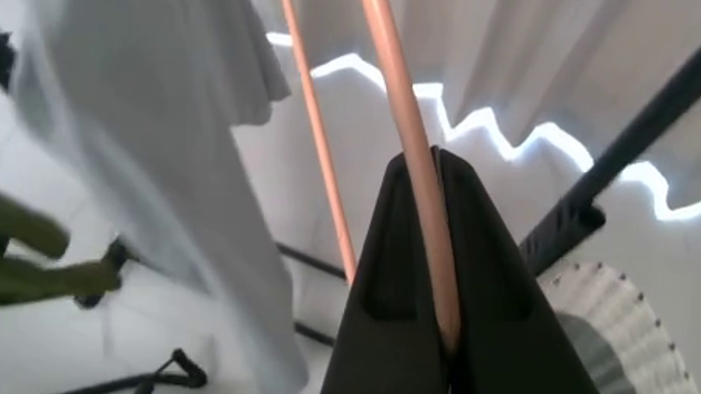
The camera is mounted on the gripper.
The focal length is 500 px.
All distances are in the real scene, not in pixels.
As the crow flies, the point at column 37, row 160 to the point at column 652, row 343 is 1.35 m.
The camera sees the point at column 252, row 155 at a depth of 1.28 m.
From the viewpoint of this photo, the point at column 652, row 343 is 0.71 m away.
